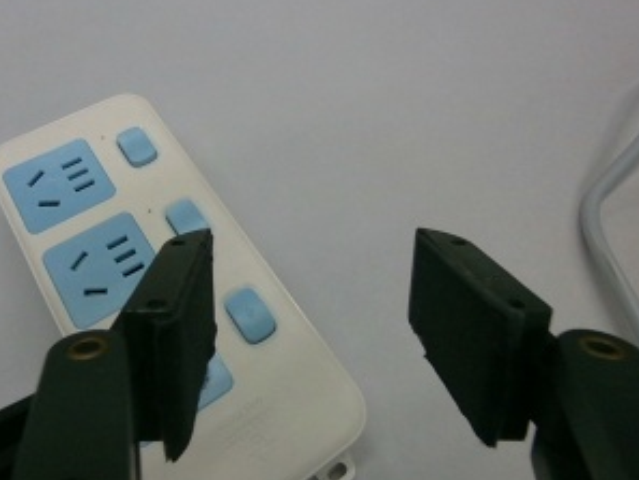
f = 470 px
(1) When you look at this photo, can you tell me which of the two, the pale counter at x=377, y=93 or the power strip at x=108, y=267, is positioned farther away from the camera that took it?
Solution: pale counter
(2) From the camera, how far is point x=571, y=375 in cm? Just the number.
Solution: 6.7
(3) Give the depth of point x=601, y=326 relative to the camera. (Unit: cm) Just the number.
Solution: 20.5
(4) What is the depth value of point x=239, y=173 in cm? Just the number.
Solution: 22.0
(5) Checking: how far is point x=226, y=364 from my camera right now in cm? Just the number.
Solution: 14.7
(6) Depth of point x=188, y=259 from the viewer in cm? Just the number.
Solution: 8.7
